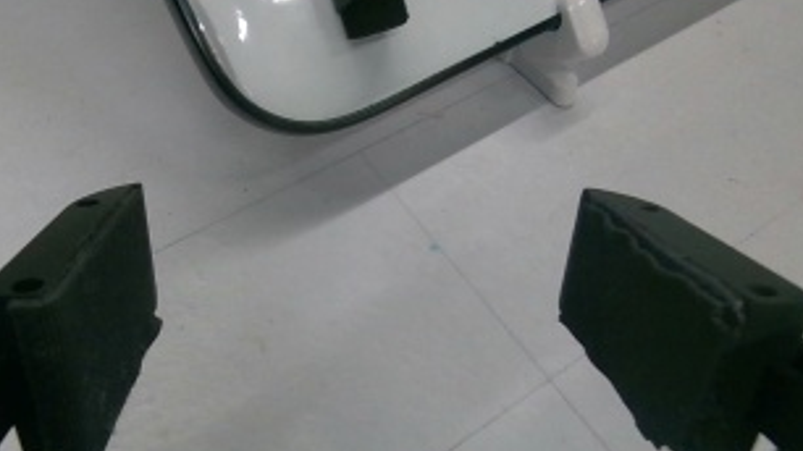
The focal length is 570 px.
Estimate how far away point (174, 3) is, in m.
0.138
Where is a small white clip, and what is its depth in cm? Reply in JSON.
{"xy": [544, 58], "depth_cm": 19.2}
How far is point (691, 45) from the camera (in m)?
0.218
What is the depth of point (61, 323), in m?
0.072
